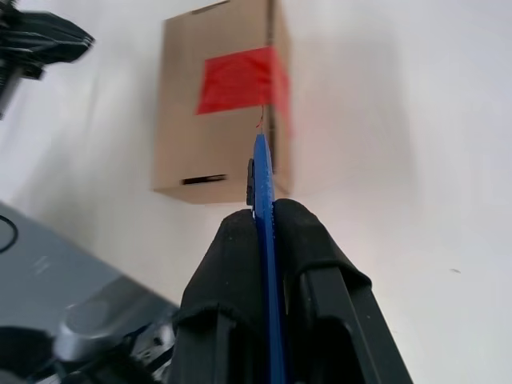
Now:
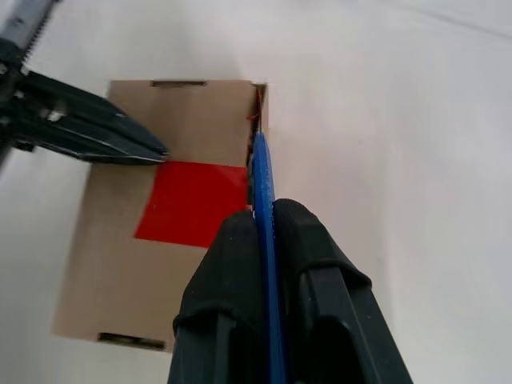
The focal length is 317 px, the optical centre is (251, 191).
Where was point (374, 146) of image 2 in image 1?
[383, 46]
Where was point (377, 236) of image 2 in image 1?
[396, 118]
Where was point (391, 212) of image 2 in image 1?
[407, 95]
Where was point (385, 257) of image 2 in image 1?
[406, 133]
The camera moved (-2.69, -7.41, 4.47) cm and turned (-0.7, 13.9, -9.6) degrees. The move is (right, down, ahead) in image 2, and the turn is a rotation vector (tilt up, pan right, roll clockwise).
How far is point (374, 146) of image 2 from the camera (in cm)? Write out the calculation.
Match in image 1: (383, 46)
Lens distortion: small
With the camera's turn undone = (383, 46) rotated by (0.7, -13.9, 9.6) degrees = (321, 69)
Shift in y = 69 - 146 = -77 px
Pixels from centre = 69 - 191 = -122 px
Depth = (focal length · move down - pixels from centre · move ahead) / shift = (317 · (-7.41) - (-122) · 4.47) / (-77) = (-2348.97 - (-545.34)) / (-77) = -1803.63 / (-77) = 23.4 cm
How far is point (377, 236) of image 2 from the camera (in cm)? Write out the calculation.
Match in image 1: (396, 118)
Lens distortion: small
With the camera's turn undone = (396, 118) rotated by (0.7, -13.9, 9.6) degrees = (321, 137)
Shift in y = 137 - 236 = -99 px
Pixels from centre = 137 - 191 = -54 px
Depth = (focal length · move down - pixels from centre · move ahead) / shift = (317 · (-7.41) - (-54) · 4.47) / (-99) = (-2348.97 - (-241.38)) / (-99) = -2107.59 / (-99) = 21.3 cm
